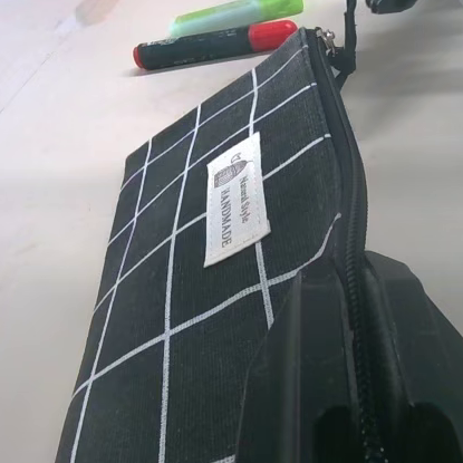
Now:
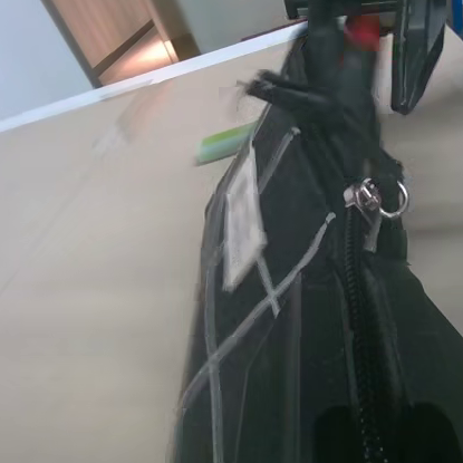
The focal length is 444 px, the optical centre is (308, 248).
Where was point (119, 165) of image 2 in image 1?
[82, 53]
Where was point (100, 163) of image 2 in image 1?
[60, 50]
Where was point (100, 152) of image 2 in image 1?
[60, 38]
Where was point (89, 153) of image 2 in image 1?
[46, 39]
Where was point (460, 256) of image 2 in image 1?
[447, 156]
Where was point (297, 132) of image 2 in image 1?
moved
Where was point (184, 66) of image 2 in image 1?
out of view
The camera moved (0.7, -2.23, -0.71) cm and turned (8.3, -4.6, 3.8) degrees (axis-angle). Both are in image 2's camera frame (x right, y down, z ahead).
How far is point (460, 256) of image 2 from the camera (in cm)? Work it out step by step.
Match in image 1: (447, 156)
Lens distortion: small
Without the rotation = (447, 156) rotated by (-8.3, 4.6, -3.8) degrees = (479, 210)
Parallax in y = 210 - 256 = -46 px
Pixels from centre = 210 - 248 = -38 px
Depth = (focal length · move down - pixels from centre · move ahead) / parallax = (444 · (-2.23) - (-38) · (-0.71)) / (-46) = (-990.12 - 26.98) / (-46) = -1017.1 / (-46) = 22.1 cm
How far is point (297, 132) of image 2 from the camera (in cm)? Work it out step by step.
Match in image 1: it moved, so can't triangulate
Estimated depth ≈ 13.9 cm
